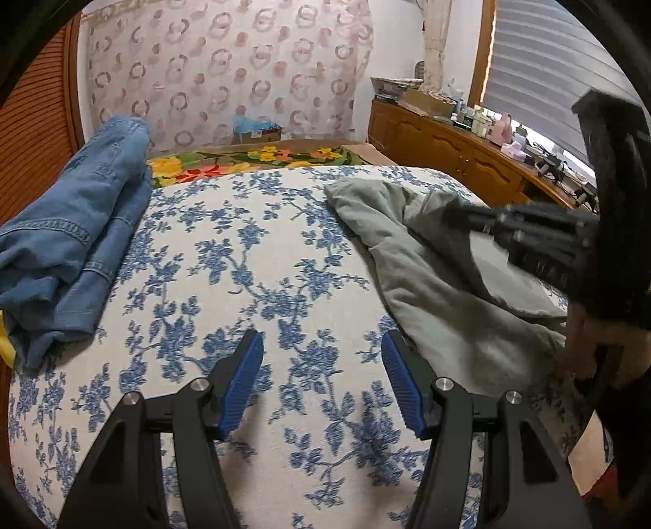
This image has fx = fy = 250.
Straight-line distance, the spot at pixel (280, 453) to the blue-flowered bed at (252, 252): 16.7cm.
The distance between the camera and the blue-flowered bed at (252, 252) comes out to 22.1cm.
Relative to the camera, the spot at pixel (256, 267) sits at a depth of 20.9cm.
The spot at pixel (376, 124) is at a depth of 189.0cm.
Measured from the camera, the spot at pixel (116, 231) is 18.3cm away.
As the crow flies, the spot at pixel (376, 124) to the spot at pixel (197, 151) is 153.3cm.
